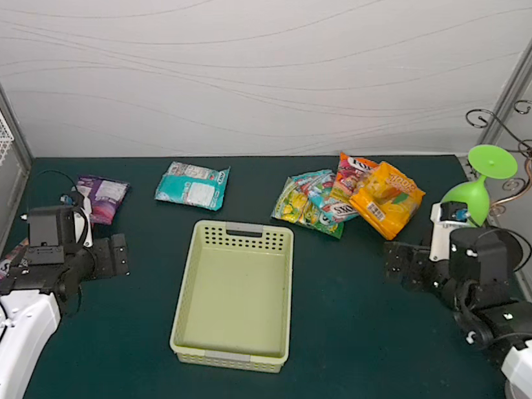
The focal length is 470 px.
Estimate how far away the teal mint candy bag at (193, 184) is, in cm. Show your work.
Edge pixels: (160, 178), (226, 189)
Real size ≈ 17.1 cm
Apparent size = √((226 - 160)² + (189 - 178)²) = 67 px
Depth = focal length × real size / apparent size = 470 × 17.1 / 67 = 120.0 cm
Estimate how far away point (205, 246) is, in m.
1.05
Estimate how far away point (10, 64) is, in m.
1.04
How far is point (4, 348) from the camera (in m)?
0.49
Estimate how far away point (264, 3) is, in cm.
95.3
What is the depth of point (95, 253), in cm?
76.6
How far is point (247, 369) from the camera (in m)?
0.88
